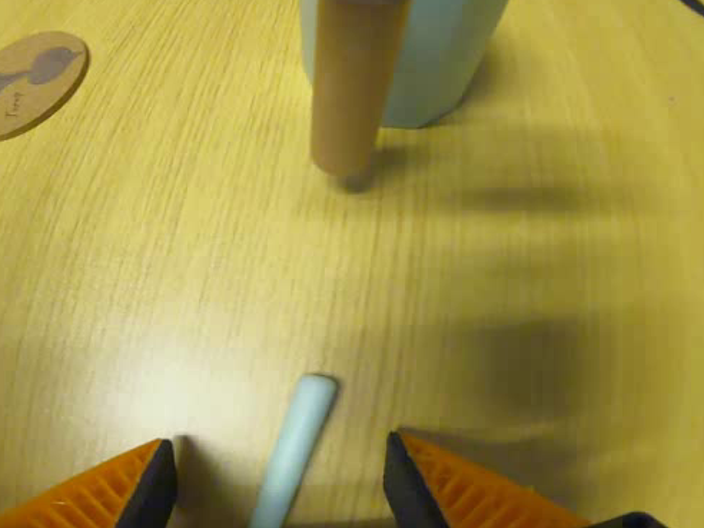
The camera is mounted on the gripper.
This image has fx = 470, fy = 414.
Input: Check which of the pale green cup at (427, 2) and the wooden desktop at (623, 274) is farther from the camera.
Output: The wooden desktop
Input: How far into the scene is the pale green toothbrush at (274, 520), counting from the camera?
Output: 5 inches
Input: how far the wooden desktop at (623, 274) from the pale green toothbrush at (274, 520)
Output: 7 inches
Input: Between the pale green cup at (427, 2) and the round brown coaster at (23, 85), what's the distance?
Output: 8 inches
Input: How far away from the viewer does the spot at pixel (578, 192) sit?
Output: 7 inches
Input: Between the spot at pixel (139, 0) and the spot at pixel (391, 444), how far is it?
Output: 11 inches
